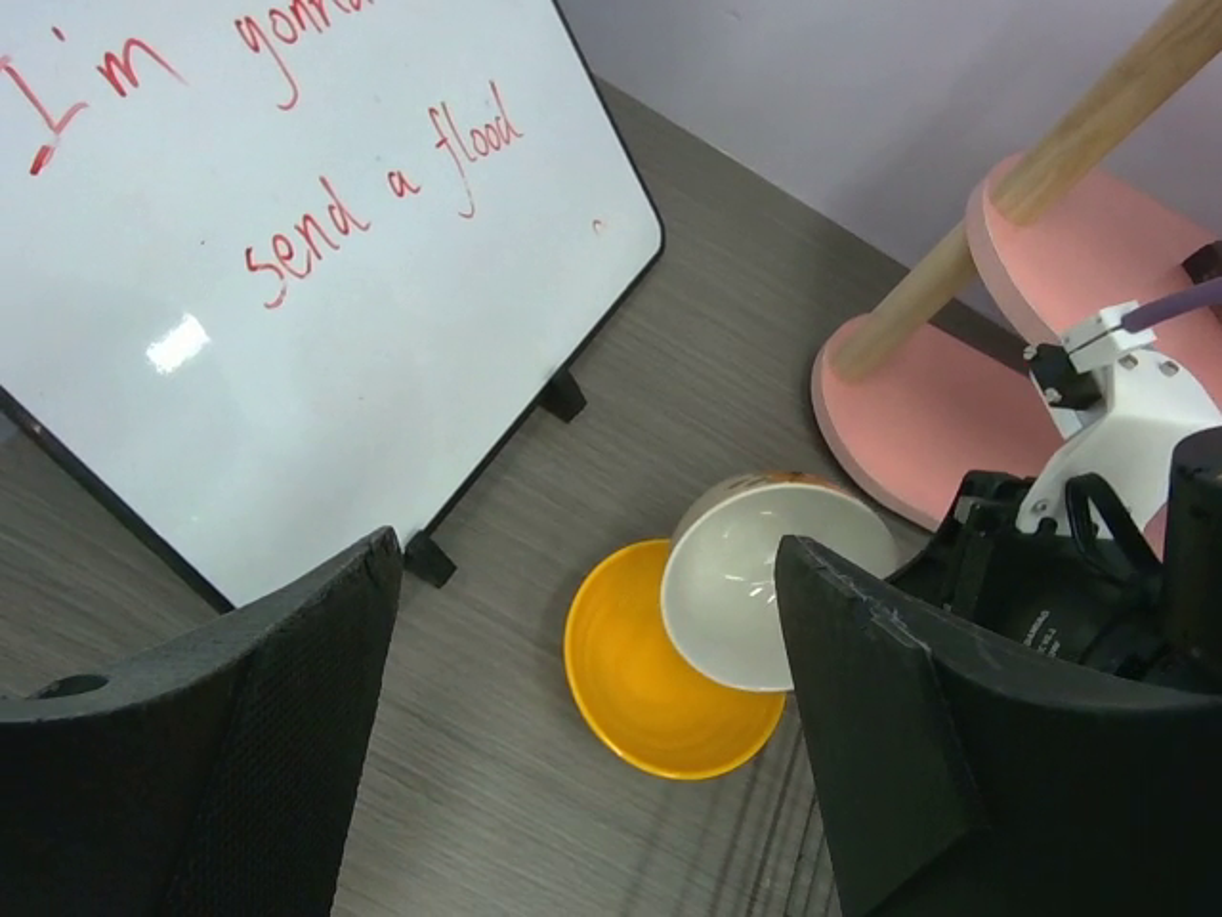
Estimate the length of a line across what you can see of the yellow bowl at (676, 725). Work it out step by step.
Real size ≈ 12.0 cm
Edges: (586, 578), (730, 769)
Size in the image = √((730 − 586)² + (769 − 578)²) = 239 px
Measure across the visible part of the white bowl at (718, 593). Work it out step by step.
Real size ≈ 11.1 cm
Edges: (687, 661), (835, 489)
Size in the image = √((835 − 687)² + (661 − 489)²) = 227 px
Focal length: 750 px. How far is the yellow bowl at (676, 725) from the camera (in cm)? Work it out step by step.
Distance = focal length × real size / size in the image = 750 × 12.0 / 239 = 37.7 cm
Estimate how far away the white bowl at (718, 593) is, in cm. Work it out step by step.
Distance = focal length × real size / size in the image = 750 × 11.1 / 227 = 36.7 cm
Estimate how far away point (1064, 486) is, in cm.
26.0
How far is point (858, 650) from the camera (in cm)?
10.4
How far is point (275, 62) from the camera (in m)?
0.346
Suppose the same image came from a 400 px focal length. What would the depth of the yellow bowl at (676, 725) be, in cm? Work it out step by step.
Distance = focal length × real size / size in the image = 400 × 12.0 / 239 = 20.1 cm
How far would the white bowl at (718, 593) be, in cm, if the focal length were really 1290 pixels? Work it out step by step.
Distance = focal length × real size / size in the image = 1290 × 11.1 / 227 = 63.1 cm
